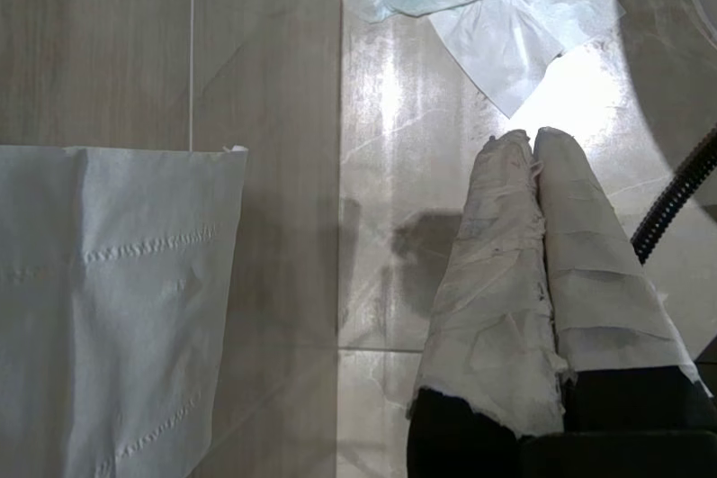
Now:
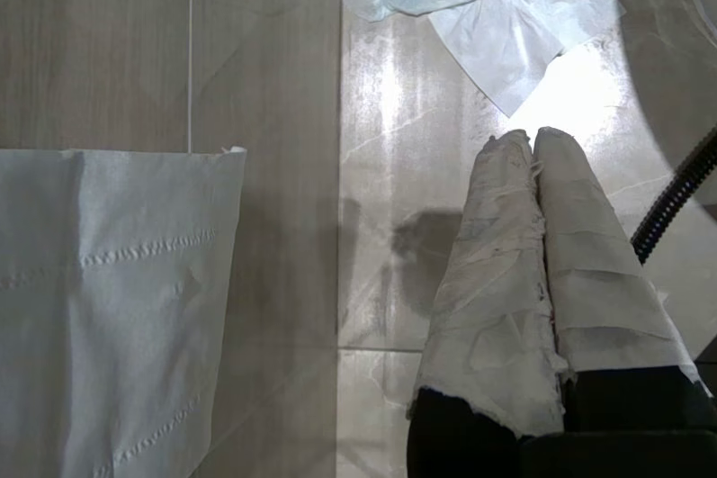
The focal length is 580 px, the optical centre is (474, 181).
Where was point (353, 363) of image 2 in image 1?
[353, 363]
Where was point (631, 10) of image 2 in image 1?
[630, 11]
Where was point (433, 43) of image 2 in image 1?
[433, 44]
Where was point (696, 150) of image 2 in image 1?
[696, 151]
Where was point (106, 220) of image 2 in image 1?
[109, 217]
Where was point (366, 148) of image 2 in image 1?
[366, 149]
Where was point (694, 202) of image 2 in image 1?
[693, 202]
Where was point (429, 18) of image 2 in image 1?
[429, 19]
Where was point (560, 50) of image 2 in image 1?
[560, 51]
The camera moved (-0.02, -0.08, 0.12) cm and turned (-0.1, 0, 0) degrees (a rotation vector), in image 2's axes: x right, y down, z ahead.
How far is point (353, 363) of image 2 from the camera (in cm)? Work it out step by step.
Match in image 1: (353, 363)
Lens distortion: small
With the camera's turn undone = (353, 363) rotated by (0.1, 0, 0) degrees = (353, 362)
Parallax in y = 362 - 363 = -1 px, too small to triangulate
Depth ≈ 61.7 cm
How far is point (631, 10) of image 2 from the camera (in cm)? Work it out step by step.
Match in image 1: (630, 11)
Lens distortion: small
With the camera's turn undone = (630, 11) rotated by (0.1, 0, 0) degrees = (630, 10)
Parallax in x = 630 - 631 = -1 px, too small to triangulate
Depth ≈ 59.2 cm
